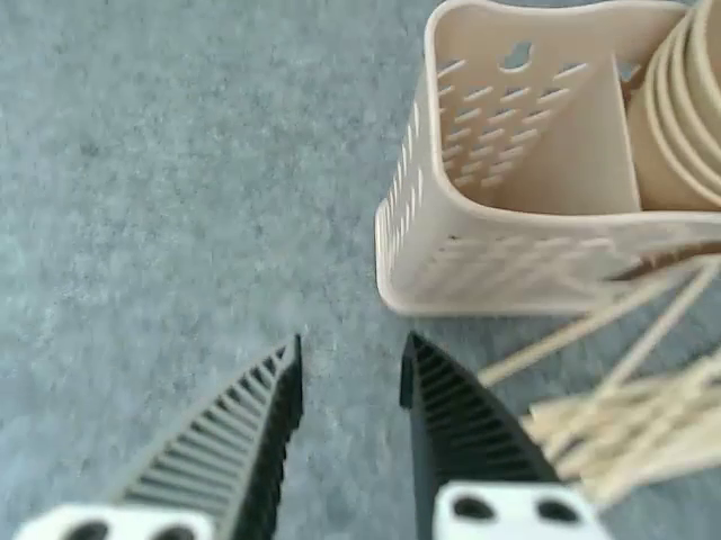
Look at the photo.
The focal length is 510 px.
range to the surface at (64, 333): 260 mm
range to the surface at (366, 199): 289 mm
range to the surface at (345, 347): 271 mm
